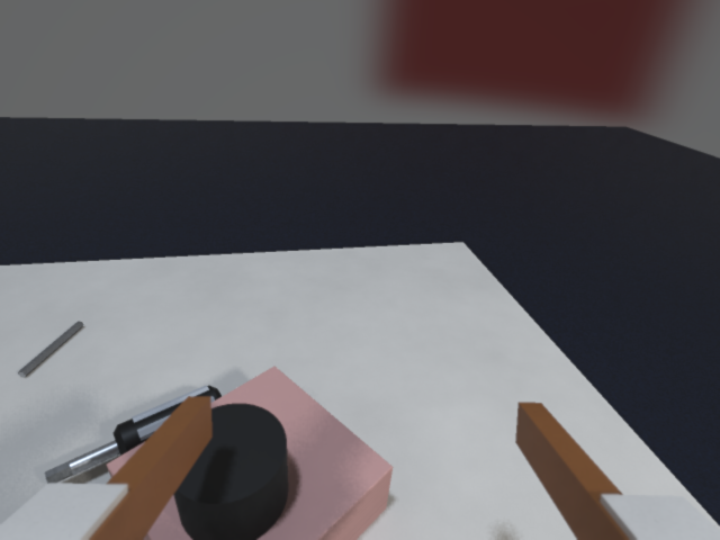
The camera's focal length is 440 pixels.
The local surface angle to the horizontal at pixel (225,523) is 90°.
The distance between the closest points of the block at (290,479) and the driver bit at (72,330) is 12 centimetres.
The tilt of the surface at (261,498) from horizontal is 90°.
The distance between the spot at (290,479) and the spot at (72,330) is 21 centimetres.
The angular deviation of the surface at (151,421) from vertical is 82°.
